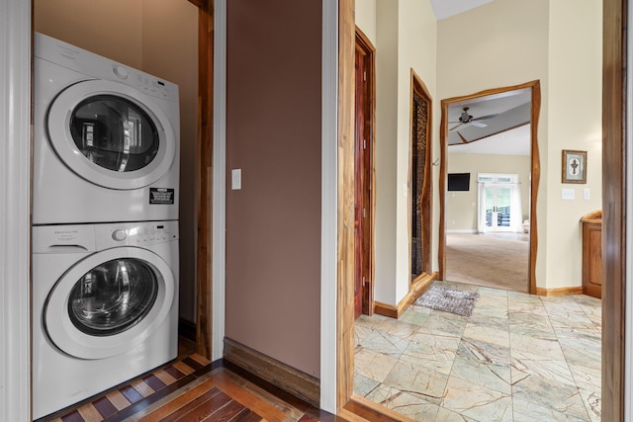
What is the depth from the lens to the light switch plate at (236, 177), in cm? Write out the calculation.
Edge pixels: (236, 168), (236, 190)
Actual span across the line of sight ≈ 12.5 cm
Span in pixels = 190 - 168 = 22 px
Focal length ≈ 270 px
Distance from the camera = focal length · actual span / span in pixels = 270 · 12.5 / 22 = 153.4 cm
